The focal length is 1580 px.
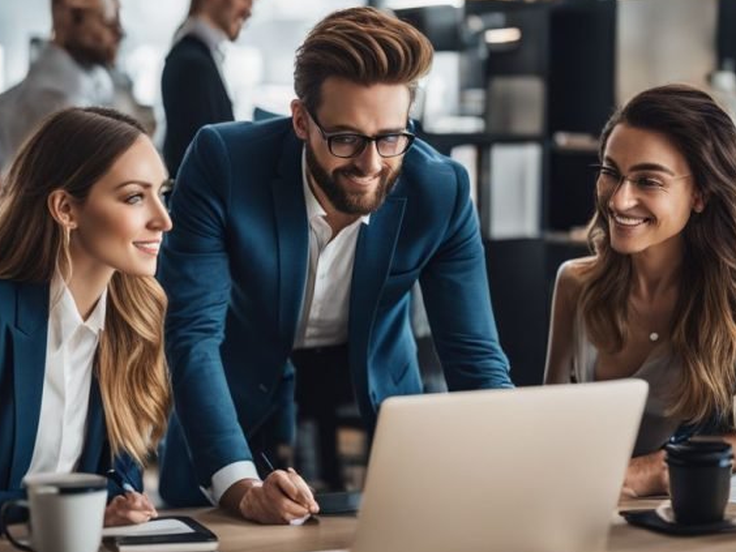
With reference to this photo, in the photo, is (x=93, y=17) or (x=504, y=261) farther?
(x=504, y=261)

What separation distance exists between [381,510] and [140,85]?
19.2ft

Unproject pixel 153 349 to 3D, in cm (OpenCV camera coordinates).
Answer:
(-36, 12, 263)

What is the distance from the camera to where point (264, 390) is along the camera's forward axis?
3036 mm

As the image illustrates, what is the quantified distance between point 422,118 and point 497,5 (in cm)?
68

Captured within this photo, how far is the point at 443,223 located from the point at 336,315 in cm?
30

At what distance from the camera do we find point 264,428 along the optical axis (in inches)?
126

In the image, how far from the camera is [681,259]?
2.92 m

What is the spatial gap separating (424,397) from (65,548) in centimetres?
47

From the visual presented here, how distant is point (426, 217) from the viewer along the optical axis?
2.94m

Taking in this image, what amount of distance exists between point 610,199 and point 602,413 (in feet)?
3.38

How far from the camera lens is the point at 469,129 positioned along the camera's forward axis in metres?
7.41

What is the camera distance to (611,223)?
286 cm

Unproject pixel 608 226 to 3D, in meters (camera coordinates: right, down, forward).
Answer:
(0.44, -0.09, 2.90)

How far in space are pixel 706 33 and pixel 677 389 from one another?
186 inches

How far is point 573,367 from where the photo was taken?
3017 millimetres

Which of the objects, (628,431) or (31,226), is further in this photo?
(31,226)

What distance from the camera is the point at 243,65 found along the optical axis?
25.2 ft

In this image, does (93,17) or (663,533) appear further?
(93,17)

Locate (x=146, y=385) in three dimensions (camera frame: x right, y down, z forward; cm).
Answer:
(-37, 18, 261)

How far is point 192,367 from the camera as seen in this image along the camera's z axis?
2705 mm

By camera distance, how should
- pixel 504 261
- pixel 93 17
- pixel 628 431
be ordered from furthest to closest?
pixel 504 261 → pixel 93 17 → pixel 628 431

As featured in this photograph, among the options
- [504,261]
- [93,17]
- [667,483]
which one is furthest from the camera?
[504,261]
